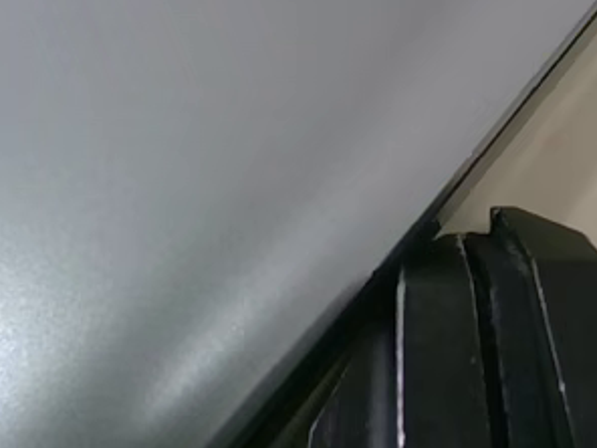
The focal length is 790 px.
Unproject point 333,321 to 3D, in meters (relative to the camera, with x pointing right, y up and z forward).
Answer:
(0.004, -0.010, 0.080)

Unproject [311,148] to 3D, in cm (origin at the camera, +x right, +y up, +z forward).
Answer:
(0.1, 0.8, 8.5)

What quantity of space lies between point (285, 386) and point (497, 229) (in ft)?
0.09

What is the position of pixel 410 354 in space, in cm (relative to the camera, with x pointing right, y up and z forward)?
(0.9, -1.1, 6.5)

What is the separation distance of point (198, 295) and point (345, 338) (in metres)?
0.02

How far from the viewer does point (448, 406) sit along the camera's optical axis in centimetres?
6.1

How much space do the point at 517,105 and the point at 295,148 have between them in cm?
2.8

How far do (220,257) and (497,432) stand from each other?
3.3cm

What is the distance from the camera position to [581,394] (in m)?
0.06

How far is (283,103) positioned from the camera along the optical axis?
3.46 inches

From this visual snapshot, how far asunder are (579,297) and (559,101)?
48mm

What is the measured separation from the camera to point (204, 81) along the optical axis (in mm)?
89

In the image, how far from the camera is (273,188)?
8.3 cm

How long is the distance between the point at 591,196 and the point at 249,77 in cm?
4.8

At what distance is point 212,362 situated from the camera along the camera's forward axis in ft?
0.25

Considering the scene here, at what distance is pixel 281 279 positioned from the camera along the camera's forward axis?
3.14 inches

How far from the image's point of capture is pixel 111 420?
0.244 feet

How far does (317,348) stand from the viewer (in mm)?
80
